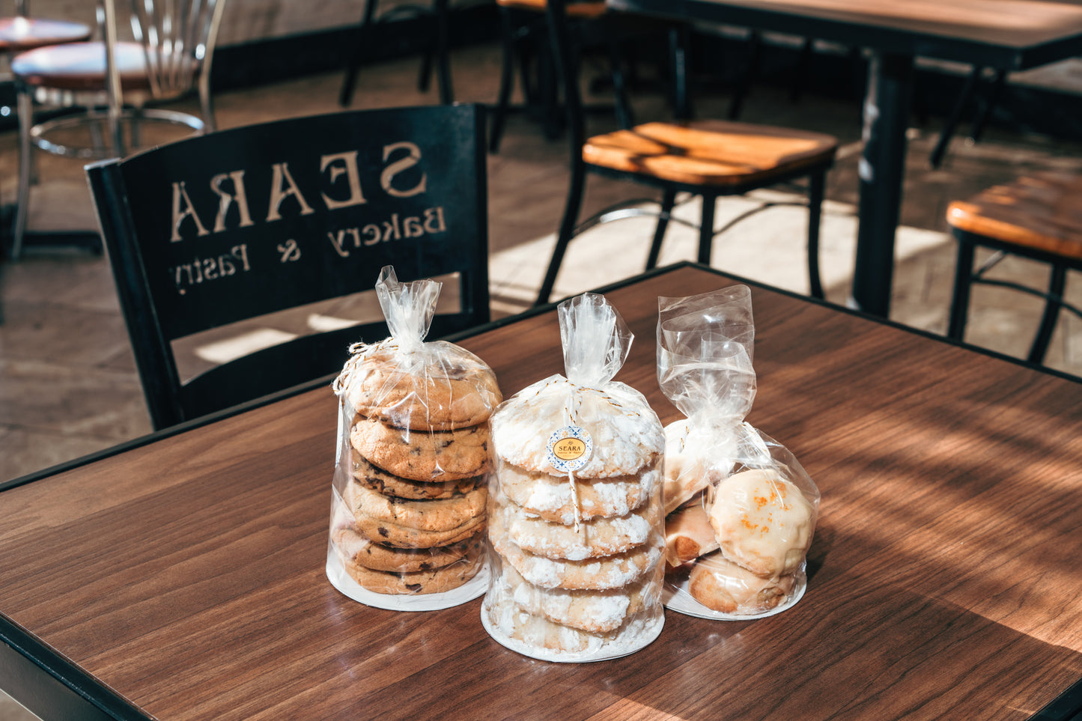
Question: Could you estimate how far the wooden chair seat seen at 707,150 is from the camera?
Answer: 2.61 m

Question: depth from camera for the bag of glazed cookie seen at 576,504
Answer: 0.95 m

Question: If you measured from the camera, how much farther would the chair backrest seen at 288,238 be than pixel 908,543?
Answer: 0.44 m

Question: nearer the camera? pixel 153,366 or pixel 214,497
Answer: pixel 214,497

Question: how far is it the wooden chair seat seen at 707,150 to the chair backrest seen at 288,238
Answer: 1.21 m

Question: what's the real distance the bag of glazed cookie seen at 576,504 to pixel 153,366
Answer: 0.64 m

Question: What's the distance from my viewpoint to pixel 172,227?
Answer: 1.44 m

